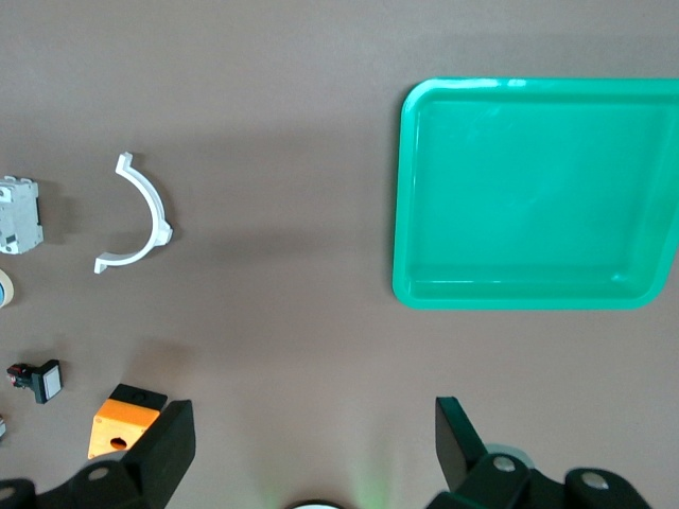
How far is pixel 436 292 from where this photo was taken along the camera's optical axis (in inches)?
20.07

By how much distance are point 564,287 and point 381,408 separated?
0.987 ft

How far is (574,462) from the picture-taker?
0.638 meters

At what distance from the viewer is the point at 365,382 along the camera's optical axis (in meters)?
0.581

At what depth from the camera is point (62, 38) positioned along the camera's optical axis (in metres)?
0.420

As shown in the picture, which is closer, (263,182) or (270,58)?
(270,58)

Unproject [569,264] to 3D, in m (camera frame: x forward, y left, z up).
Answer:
(0.514, -0.286, -0.011)

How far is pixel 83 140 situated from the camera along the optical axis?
18.01 inches

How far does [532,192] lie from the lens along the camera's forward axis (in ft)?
1.574

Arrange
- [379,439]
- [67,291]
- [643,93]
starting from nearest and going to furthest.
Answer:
[643,93] → [67,291] → [379,439]

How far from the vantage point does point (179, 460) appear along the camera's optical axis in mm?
136

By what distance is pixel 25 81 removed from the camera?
0.435 metres

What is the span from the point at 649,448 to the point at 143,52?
0.874 meters

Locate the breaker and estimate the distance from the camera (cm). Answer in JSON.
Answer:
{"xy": [19, 215], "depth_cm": 45.5}

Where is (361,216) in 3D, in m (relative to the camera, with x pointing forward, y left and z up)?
(0.492, -0.023, 0.047)

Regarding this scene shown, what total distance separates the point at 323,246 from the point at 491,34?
0.963ft

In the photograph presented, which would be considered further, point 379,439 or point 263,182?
point 379,439

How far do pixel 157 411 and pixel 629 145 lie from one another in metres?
0.677
